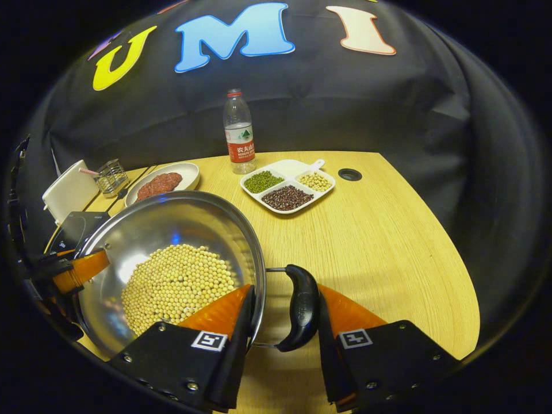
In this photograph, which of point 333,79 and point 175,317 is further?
point 333,79

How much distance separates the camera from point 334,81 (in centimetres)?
34.8

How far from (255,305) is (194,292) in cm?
10.5

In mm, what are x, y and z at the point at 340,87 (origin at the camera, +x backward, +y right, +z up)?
(-357, 161, 348)

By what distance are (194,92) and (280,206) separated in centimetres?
43.5

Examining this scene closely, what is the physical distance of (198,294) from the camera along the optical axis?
171 millimetres

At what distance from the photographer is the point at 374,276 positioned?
19.3 centimetres

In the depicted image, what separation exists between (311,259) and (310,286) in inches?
4.43

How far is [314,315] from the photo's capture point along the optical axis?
9.3cm

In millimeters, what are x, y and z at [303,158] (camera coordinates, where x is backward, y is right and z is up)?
(-461, 70, 141)

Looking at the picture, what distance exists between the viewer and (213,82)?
0.364 metres

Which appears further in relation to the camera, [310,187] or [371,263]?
[310,187]

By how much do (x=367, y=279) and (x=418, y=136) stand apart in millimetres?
495

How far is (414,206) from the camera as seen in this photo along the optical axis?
11.25 inches

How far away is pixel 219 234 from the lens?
0.204 metres

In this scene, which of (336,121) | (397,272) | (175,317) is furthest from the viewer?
(336,121)

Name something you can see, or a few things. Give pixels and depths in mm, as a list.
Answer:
- counter (398, 241): 230 mm

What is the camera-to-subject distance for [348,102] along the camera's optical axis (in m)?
0.383
